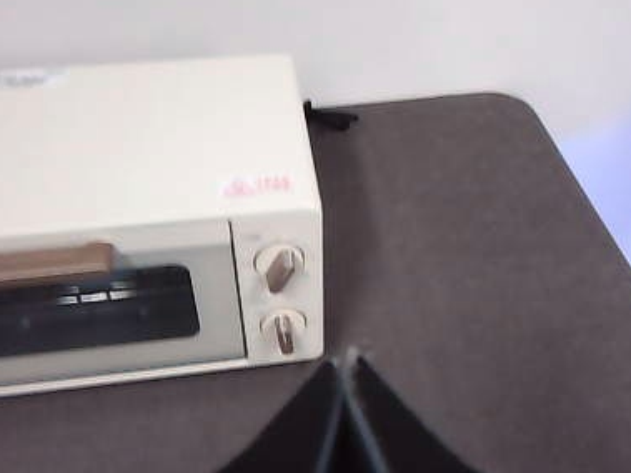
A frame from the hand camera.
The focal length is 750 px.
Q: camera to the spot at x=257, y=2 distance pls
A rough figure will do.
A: approx. 33 in
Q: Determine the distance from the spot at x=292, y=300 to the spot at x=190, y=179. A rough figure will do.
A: approx. 5 in
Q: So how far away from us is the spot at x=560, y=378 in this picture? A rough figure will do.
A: approx. 26 in
